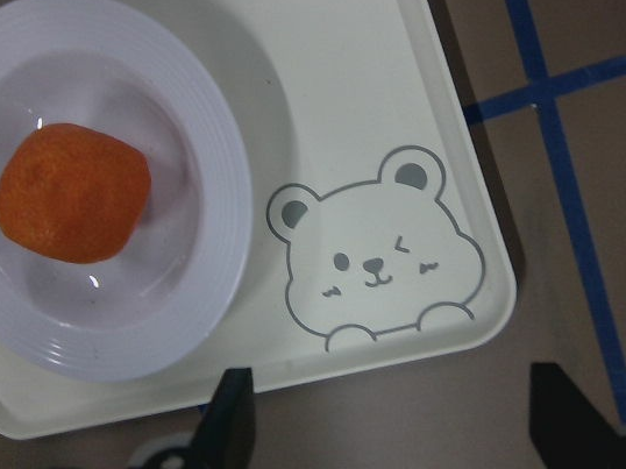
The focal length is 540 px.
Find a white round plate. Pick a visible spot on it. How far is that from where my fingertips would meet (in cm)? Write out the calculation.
Where the fingertips would meet: at (388, 384), depth: about 16.0 cm
White round plate: at (61, 56), depth: about 29.3 cm
Ahead = object depth - fingertip depth = 29.3 - 16.0 = 13.3 cm
Right of the fingertips: about -16.8 cm
Down from the fingertips: about -13.0 cm
Straight-line distance = sqrt(ahead^2 + right^2 + down^2) = sqrt(13.3^2 + (-16.8)^2 + (-13.0)^2) = 25.1 cm
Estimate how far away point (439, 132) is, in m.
0.28
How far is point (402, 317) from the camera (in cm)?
29.8
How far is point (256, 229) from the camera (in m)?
0.31
